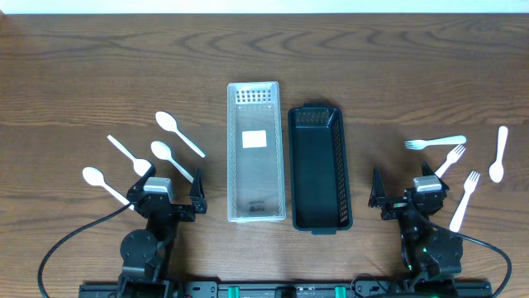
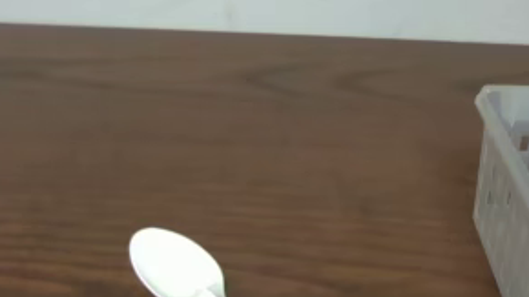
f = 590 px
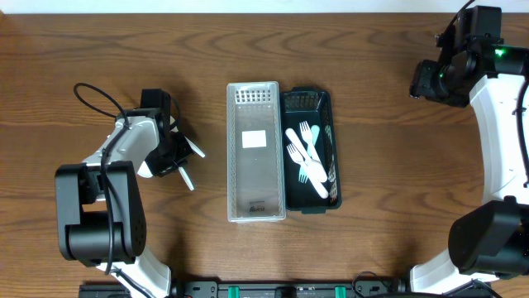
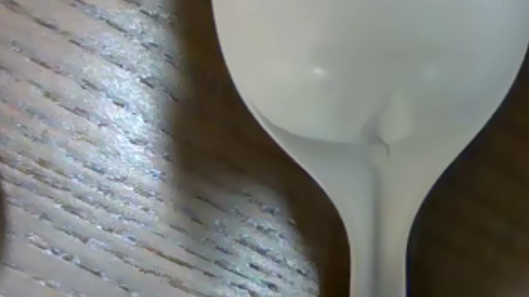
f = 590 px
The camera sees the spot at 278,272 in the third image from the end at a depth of 0.335 meters.
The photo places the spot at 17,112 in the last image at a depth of 0.083 meters.
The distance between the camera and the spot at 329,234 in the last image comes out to 0.086 meters.
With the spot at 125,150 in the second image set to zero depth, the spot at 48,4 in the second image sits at 0.173 meters.
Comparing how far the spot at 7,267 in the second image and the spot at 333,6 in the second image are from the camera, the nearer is the spot at 7,267 in the second image.
